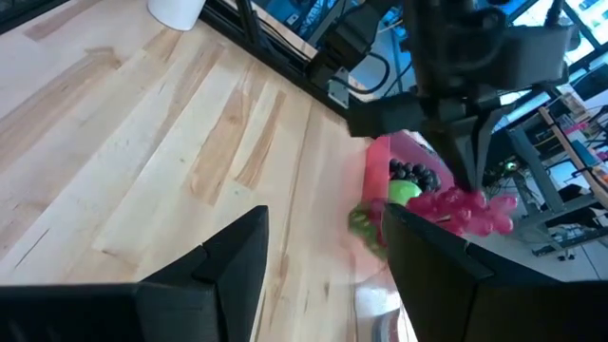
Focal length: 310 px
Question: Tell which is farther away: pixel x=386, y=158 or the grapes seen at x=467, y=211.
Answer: pixel x=386, y=158

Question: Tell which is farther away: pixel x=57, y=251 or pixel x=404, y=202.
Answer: pixel x=404, y=202

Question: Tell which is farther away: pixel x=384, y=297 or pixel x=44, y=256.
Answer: pixel x=384, y=297

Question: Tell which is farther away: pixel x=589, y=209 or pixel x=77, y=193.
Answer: pixel x=589, y=209

